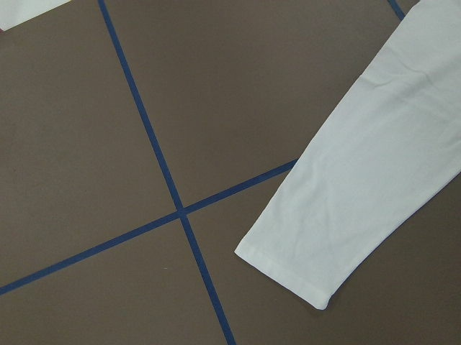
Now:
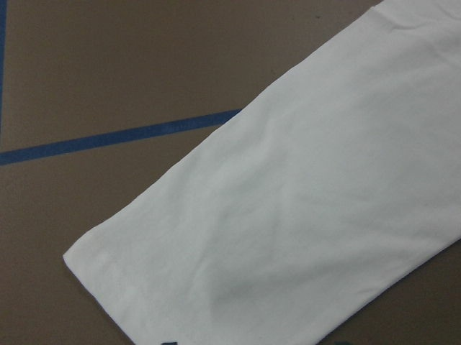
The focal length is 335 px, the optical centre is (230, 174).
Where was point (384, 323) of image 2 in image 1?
[384, 254]
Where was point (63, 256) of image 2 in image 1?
[234, 251]
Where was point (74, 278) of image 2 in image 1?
[242, 260]
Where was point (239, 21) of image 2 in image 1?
[283, 102]
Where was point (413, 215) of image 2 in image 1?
[394, 202]
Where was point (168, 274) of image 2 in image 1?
[283, 251]
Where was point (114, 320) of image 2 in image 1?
[266, 274]
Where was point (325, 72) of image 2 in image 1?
[339, 127]
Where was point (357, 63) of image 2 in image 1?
[356, 117]
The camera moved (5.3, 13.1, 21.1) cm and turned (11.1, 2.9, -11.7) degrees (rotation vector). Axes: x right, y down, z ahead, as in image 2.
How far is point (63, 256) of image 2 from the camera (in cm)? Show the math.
In image 1: (234, 251)
Lens distortion: small
Without the rotation = (234, 251) rotated by (-11.1, -2.9, 11.7) degrees = (193, 321)
Shift in x = 193 - 63 = 130 px
Pixels from centre = 193 - 230 = -37 px
Depth = (focal length · move right - pixels from centre · move ahead) / shift = (335 · 5.3 - (-37) · 21.1) / 130 = (1775.5 - (-780.7)) / 130 = 2556.2 / 130 = 19.7 cm
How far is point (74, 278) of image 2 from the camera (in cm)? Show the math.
In image 1: (242, 260)
Lens distortion: small
Without the rotation = (242, 260) rotated by (-11.1, -2.9, 11.7) degrees = (199, 332)
Shift in x = 199 - 74 = 125 px
Pixels from centre = 199 - 230 = -31 px
Depth = (focal length · move right - pixels from centre · move ahead) / shift = (335 · 5.3 - (-31) · 21.1) / 125 = (1775.5 - (-654.1)) / 125 = 2429.6 / 125 = 19.4 cm
